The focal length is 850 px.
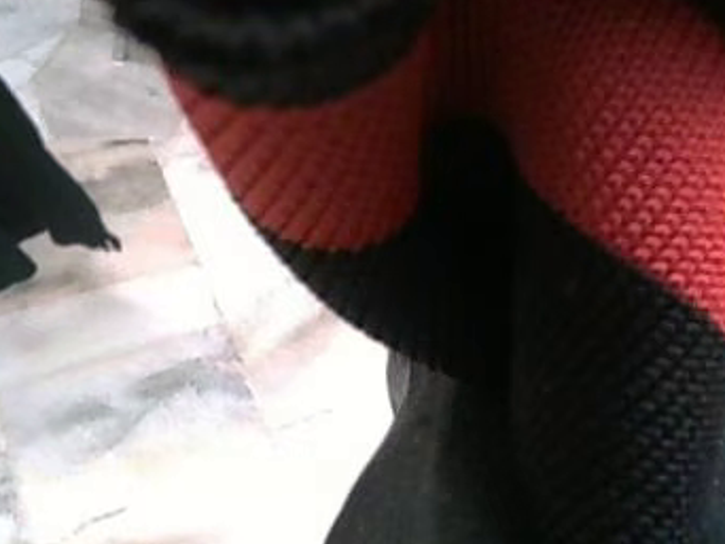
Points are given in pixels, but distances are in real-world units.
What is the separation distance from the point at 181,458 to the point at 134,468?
5.3 centimetres

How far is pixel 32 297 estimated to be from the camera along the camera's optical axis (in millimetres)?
1211

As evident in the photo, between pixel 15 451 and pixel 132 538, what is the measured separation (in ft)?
0.668

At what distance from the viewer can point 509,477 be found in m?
0.061

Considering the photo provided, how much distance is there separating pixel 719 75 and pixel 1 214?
0.953 m

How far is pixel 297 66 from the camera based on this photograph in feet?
0.224

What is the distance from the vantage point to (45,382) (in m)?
1.115

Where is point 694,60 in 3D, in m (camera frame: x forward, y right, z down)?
(0.060, 0.024, -0.016)

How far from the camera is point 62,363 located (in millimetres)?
1130

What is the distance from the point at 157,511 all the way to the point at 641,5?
3.214ft

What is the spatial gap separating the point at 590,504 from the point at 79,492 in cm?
103.3

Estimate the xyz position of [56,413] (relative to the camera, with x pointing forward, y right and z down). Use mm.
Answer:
(1080, -365, 173)

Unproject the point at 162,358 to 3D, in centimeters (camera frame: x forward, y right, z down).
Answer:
(110.0, -24.5, 10.9)

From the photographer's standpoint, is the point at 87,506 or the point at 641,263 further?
the point at 87,506

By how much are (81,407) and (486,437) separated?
108.2 cm

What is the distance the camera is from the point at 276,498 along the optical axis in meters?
0.947

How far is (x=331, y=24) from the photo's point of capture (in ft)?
0.218

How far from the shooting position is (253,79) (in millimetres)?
70

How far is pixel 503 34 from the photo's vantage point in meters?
0.064

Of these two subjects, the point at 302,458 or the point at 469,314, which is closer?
the point at 469,314

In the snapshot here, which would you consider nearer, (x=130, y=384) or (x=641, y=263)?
(x=641, y=263)
